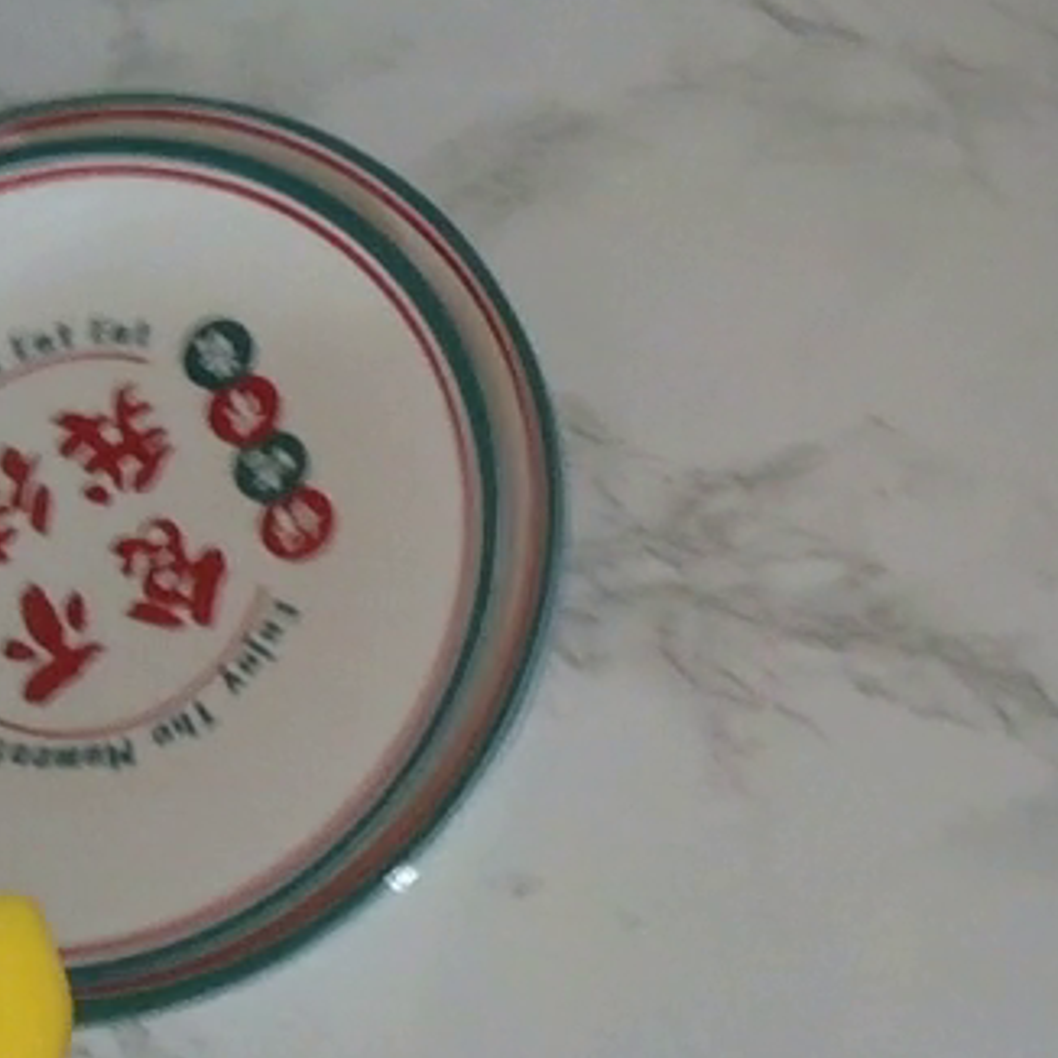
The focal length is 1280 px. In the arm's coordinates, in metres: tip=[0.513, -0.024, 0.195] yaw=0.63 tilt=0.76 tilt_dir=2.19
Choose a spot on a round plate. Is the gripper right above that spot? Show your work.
Round plate: at (92, 699)
Going straight down, the gripper lands at: (697, 924)
Offset right in the picture ≈ -0.129 m
Offset up in the picture ≈ 0.045 m
Picture right, in the arm's axes = (cos(yaw), sin(yaw)) = (cos(0.63), sin(0.63)) = (0.808, 0.589)
Picture up, in the arm's axes = (-sin(yaw), cos(yaw)) = (-0.589, 0.808)
Move = offset right · picture right + offset up · picture up = -0.129 · (0.808, 0.589) + 0.045 · (-0.589, 0.808) = (-0.131, -0.040) m
Goal = tip + move = (0.513, -0.024) + (-0.131, -0.040) = (0.382, -0.064) m
Distance to move = √((-0.131)² + (-0.040)²) = 0.137 m
Lined up (within 0.02 m)? 0.137 ≥ 0.02, so no
